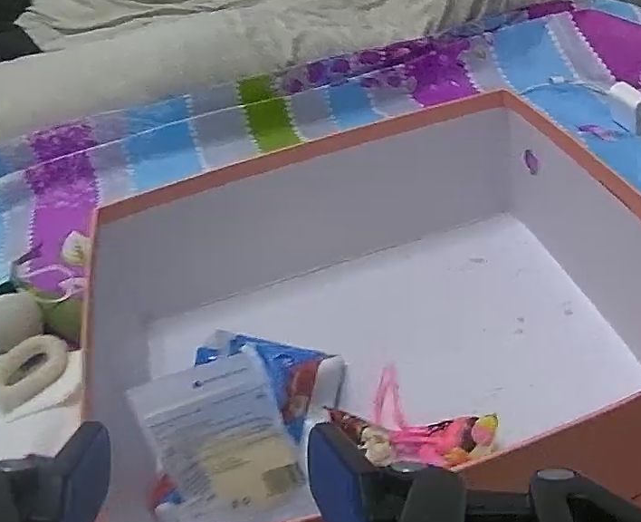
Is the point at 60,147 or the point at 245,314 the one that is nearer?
the point at 245,314

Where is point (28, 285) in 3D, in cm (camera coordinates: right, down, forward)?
(-26.8, 2.1, 58.1)

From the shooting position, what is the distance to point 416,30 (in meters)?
0.837

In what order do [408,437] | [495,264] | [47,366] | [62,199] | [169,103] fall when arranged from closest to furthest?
1. [408,437]
2. [47,366]
3. [495,264]
4. [62,199]
5. [169,103]

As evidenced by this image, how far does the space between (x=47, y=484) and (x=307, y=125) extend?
2.262 feet

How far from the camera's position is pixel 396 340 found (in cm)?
49.0

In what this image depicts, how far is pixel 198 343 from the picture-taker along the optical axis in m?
0.524

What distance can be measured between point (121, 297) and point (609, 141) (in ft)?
1.616

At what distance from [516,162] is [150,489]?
380 mm

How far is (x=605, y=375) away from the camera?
0.426m

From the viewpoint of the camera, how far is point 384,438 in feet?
1.266

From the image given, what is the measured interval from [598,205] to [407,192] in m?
0.167

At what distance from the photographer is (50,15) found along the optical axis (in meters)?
1.078

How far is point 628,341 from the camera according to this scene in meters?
0.434

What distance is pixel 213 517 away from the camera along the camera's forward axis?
33.7 centimetres

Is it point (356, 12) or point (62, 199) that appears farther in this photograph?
point (356, 12)

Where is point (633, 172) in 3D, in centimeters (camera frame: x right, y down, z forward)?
(30.2, -8.4, 59.2)

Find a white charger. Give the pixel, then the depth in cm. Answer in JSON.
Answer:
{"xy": [636, 107], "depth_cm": 62.9}
